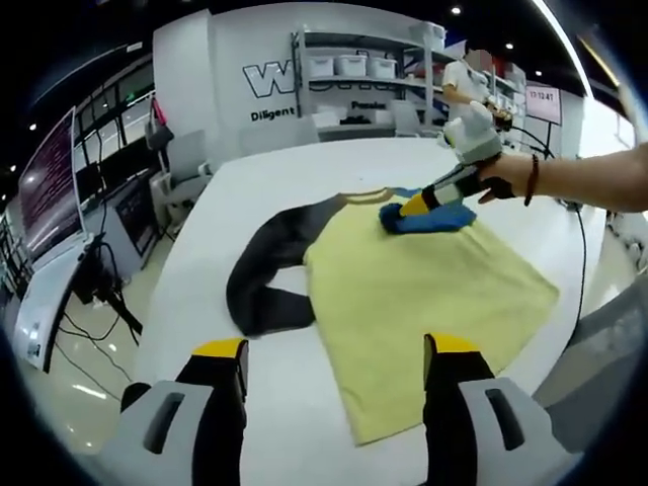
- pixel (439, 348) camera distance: 8.3 cm
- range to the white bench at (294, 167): 70.2 cm
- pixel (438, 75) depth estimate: 205.3 cm
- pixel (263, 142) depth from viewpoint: 104.7 cm
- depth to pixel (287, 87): 207.7 cm
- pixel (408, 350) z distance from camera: 19.1 cm
